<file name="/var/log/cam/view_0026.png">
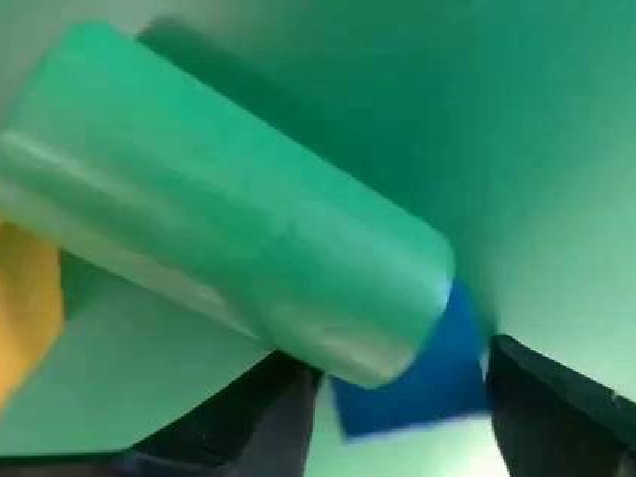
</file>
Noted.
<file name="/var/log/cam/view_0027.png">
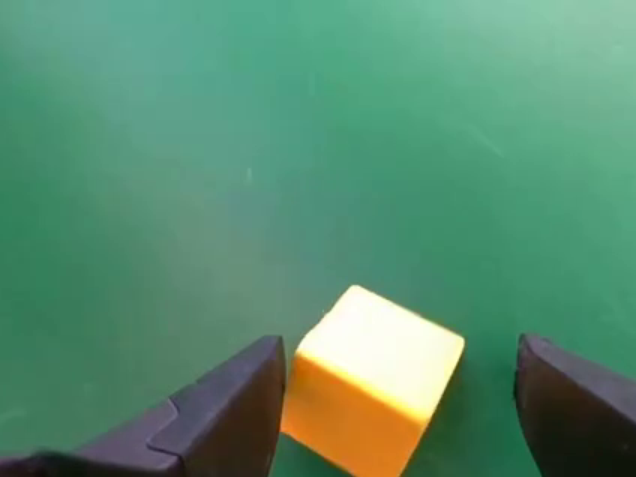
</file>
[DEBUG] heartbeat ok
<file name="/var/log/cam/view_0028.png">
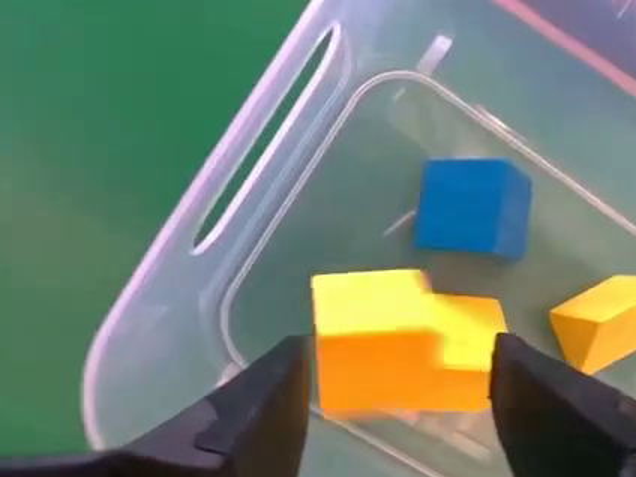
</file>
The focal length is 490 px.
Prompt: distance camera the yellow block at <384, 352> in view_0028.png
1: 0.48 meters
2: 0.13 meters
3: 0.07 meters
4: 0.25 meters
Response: 2

